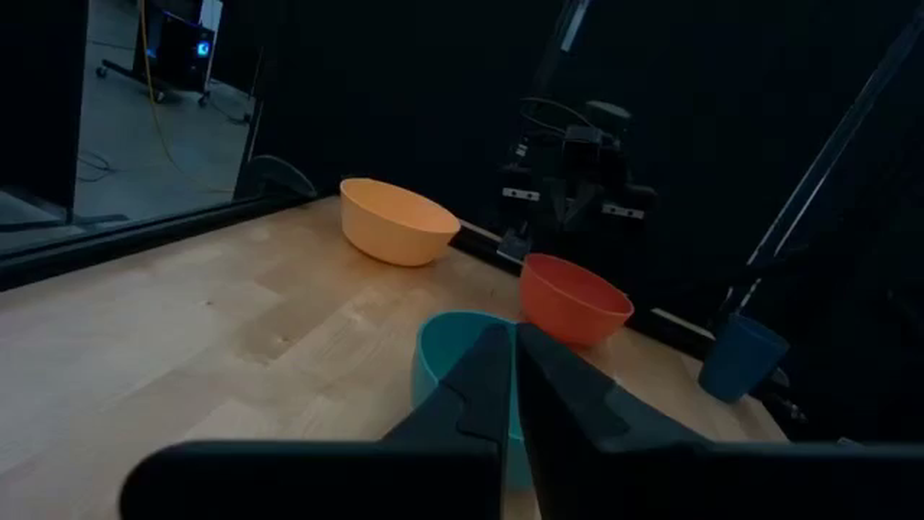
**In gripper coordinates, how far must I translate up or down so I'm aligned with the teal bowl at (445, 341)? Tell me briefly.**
You'd move 13.0 cm down.

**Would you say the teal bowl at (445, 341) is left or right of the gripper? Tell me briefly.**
Confirmed: left.

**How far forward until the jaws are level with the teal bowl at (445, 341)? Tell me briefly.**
23.3 cm.

